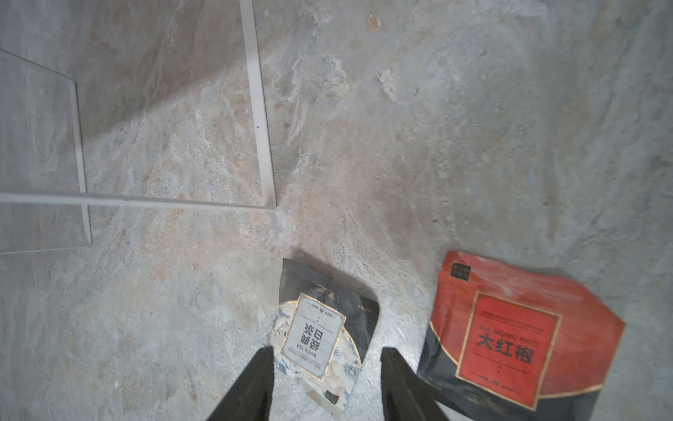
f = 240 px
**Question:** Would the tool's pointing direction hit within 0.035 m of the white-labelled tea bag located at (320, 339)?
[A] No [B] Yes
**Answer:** [A]

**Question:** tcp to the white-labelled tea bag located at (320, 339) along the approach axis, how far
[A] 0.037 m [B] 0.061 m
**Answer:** [B]

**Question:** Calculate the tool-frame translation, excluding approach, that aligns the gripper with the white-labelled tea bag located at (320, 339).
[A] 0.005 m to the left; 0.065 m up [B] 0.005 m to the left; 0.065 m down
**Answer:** [B]

